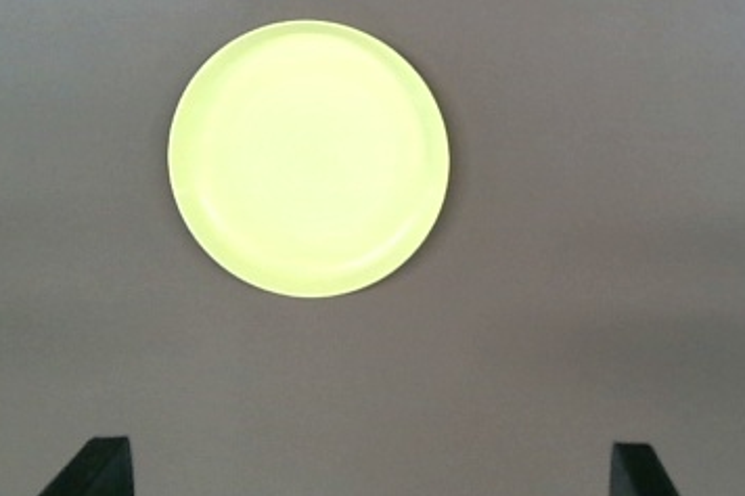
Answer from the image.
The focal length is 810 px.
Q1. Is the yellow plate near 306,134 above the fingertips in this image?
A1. yes

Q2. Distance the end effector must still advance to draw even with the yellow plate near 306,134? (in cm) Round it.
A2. about 39 centimeters

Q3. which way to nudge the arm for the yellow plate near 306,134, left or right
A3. left

